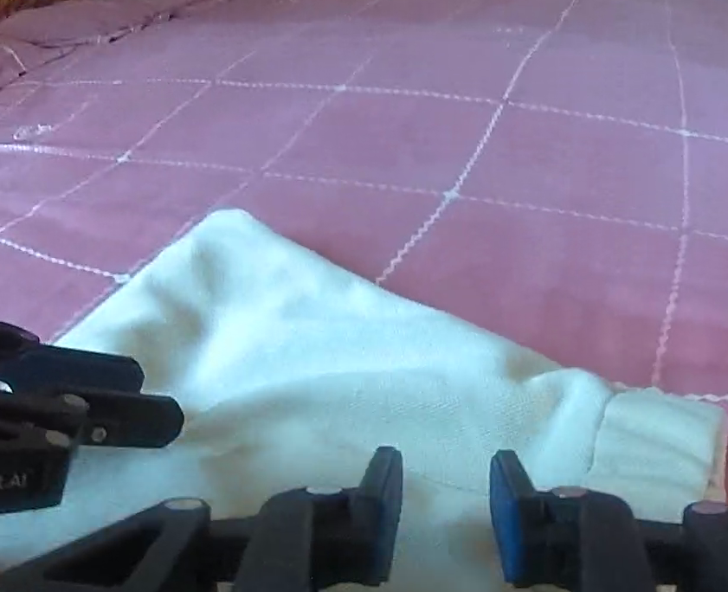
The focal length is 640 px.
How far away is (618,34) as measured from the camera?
2.456 ft

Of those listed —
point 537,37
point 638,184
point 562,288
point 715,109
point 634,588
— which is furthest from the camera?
point 537,37

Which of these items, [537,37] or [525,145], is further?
[537,37]

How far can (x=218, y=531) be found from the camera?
0.09 m

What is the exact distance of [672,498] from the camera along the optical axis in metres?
0.15

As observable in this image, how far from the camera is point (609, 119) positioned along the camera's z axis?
0.52 metres

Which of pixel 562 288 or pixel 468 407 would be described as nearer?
pixel 468 407

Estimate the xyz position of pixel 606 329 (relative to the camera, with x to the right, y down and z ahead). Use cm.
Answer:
(12.5, 1.7, 31.6)

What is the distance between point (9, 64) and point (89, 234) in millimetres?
614

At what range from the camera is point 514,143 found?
1.613 feet

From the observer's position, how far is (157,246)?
1.326 feet

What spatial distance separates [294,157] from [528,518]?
1.440ft

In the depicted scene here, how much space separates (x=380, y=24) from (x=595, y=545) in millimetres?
831

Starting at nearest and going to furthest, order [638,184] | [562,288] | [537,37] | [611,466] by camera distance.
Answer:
[611,466] < [562,288] < [638,184] < [537,37]

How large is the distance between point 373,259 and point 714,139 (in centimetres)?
33.1

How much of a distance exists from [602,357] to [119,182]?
1.329ft

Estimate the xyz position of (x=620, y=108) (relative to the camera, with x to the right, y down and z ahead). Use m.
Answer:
(0.230, -0.175, 0.537)

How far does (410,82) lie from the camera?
60.6 cm

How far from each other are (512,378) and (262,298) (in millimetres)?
135

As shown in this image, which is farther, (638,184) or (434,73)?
(434,73)

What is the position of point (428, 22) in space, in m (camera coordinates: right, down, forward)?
(0.079, -0.371, 0.810)

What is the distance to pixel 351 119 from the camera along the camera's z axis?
549 mm

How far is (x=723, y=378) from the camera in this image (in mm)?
269
